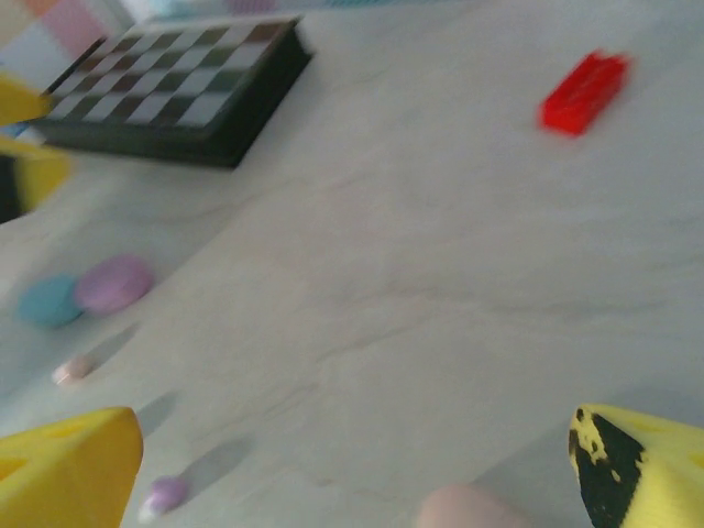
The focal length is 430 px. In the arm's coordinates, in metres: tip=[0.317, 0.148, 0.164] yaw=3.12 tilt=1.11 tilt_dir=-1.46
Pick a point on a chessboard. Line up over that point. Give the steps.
Chessboard: at (187, 94)
Where the gripper would land: (434, 507)
Offset right in the picture ≈ -0.200 m
Offset up in the picture ≈ 0.378 m
Picture right, in the arm's axes = (cos(yaw), sin(yaw)) = (cos(3.12), sin(3.12)) = (-1.000, 0.022)
Picture up, in the arm's axes = (-sin(yaw), cos(yaw)) = (-0.022, -1.000)
Move = offset right · picture right + offset up · picture up = -0.200 · (-1.000, 0.022) + 0.378 · (-0.022, -1.000) = (0.192, -0.382) m
New position = tip + move = (0.317, 0.148) + (0.192, -0.382) = (0.509, -0.234) m
Length of the move = √(0.192² + (-0.382)²) = 0.428 m
Lined up before moving (within 0.02 m)? 0.428 ≥ 0.02, so no
